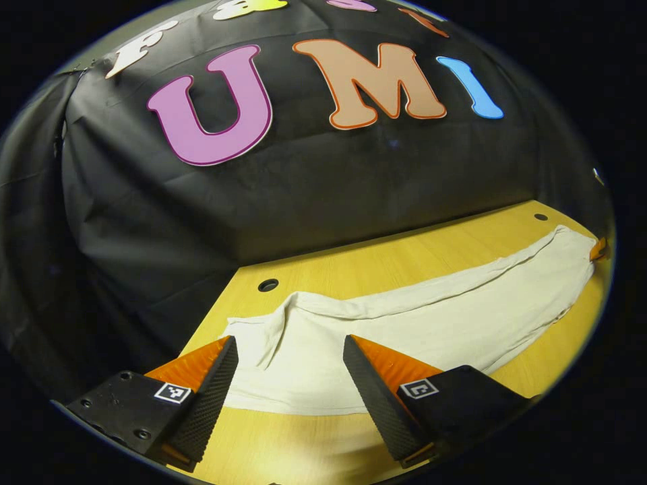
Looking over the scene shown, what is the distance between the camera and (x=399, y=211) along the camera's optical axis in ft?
1.67

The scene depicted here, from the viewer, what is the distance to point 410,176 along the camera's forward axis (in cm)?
45.2

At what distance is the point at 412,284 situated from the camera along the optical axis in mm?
362

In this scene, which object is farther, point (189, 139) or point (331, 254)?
point (331, 254)

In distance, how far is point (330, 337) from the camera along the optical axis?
11.09 inches

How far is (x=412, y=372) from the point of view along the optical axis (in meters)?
0.09

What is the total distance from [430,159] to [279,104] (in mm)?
358

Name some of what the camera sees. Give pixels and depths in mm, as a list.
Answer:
- cream-white crumpled cotton trousers (420, 316): 275 mm

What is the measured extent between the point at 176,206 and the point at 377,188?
1.610ft

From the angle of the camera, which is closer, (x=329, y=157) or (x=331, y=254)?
(x=329, y=157)

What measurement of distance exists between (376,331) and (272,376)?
0.514ft

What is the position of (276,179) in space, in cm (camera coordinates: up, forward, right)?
(15.8, 44.6, -9.9)

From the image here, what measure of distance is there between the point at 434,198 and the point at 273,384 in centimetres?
54.5

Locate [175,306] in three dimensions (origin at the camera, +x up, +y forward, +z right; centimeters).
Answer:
(-23.3, 53.9, -46.2)

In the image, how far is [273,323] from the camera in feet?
1.06

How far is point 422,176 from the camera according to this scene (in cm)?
45.0

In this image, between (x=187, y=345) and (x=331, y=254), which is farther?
(x=331, y=254)

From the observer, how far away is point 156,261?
0.48 meters
